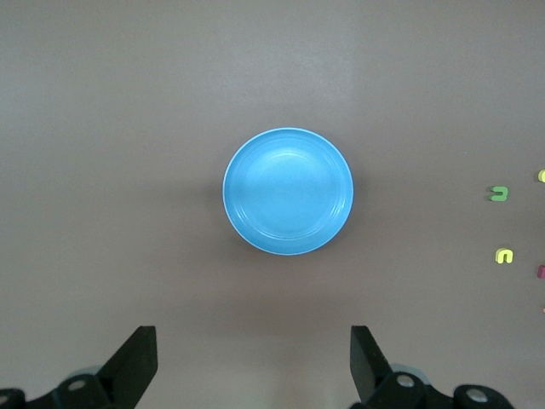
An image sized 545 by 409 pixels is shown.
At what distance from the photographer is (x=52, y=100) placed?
0.490 meters

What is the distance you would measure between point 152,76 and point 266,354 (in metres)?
0.503

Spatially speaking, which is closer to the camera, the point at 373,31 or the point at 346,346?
the point at 373,31

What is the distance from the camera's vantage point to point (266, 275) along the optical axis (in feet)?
1.833

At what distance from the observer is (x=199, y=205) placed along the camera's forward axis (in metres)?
0.529

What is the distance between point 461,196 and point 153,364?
520 millimetres

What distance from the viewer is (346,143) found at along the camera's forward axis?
50.3 centimetres

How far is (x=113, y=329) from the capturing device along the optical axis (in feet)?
1.925

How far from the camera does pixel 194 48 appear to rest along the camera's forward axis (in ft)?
1.543

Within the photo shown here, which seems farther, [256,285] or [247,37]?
[256,285]

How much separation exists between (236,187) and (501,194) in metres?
0.418

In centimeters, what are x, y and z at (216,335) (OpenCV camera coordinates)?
(-10.5, 22.7, 58.8)

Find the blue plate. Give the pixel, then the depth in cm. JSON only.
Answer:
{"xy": [287, 192], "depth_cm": 51.7}

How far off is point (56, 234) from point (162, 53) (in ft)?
1.119

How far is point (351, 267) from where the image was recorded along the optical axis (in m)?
0.554

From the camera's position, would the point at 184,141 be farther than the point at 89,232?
No

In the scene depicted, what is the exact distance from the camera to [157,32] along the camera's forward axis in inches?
18.33

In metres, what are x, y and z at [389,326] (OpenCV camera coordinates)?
(0.203, 0.210, 0.582)
